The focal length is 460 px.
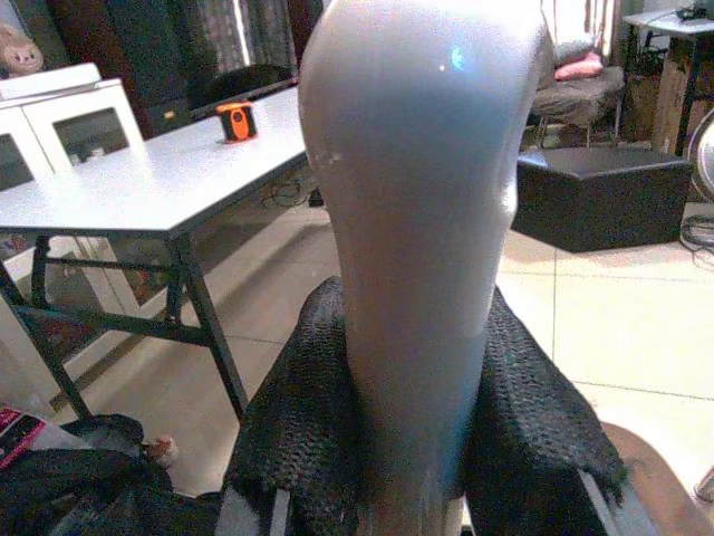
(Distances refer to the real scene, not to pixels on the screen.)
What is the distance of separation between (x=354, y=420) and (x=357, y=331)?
1.3cm

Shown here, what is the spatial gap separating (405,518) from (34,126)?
151.4 cm

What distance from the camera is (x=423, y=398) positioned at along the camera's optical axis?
2.38 inches

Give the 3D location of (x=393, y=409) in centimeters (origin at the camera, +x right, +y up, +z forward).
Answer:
(0.4, -1.9, 6.2)

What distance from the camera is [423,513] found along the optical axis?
0.072 meters

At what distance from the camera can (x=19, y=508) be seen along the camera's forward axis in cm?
77.4

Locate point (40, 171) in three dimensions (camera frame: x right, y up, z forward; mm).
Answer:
(-880, 265, 1246)

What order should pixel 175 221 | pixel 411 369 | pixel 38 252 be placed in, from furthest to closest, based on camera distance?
pixel 38 252, pixel 175 221, pixel 411 369

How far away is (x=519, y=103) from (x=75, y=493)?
1.001 metres

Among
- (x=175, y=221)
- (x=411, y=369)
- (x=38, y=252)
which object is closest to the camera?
(x=411, y=369)

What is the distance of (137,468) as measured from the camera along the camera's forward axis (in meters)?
0.869

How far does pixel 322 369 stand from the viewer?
0.065 meters

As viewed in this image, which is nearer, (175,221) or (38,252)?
(175,221)

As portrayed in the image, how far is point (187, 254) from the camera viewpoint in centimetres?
66.2

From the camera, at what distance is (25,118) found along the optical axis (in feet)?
3.947

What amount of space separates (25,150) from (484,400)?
59.22 inches

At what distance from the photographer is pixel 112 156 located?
46.03 inches

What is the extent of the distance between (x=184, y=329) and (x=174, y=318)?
0.134 ft

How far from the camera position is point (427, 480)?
2.68 inches

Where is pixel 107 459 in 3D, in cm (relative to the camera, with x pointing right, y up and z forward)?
(-47.4, -35.8, 84.9)
